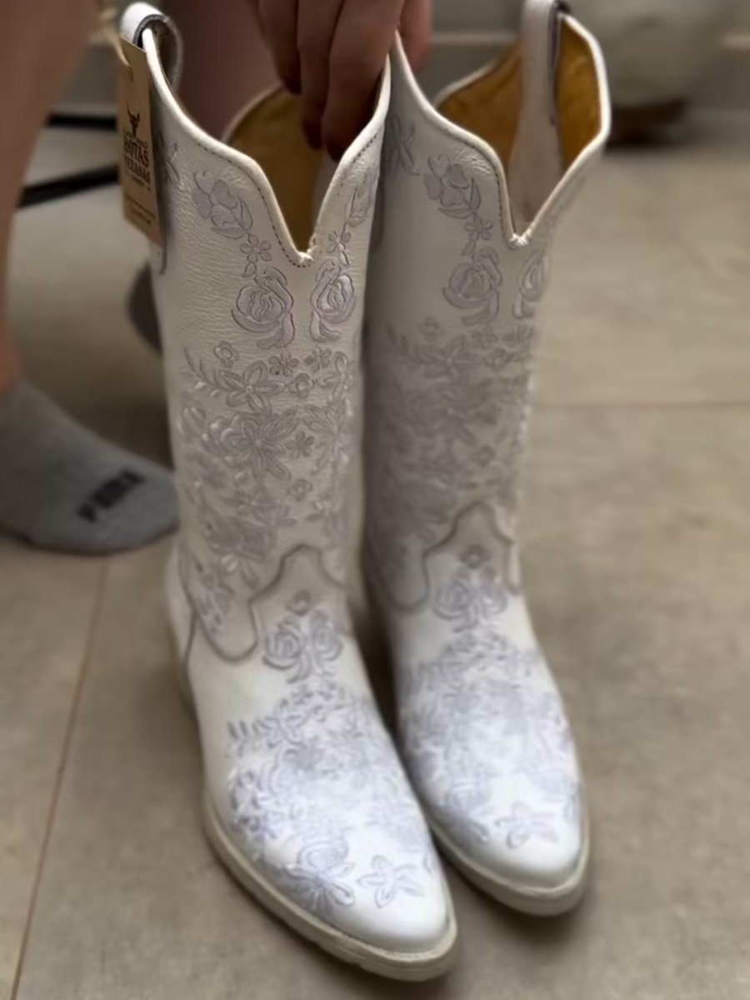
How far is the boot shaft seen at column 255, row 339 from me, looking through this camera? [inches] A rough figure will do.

It's roughly 31 in from the lens.

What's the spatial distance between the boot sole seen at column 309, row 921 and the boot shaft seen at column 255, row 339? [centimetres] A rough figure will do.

That's roughly 26 cm.

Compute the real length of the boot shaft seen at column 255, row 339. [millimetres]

Maybe 287 mm.

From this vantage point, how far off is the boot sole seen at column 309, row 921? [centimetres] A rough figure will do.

About 80 cm.

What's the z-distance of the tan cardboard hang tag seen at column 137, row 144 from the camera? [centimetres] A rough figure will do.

Maybe 77 cm.

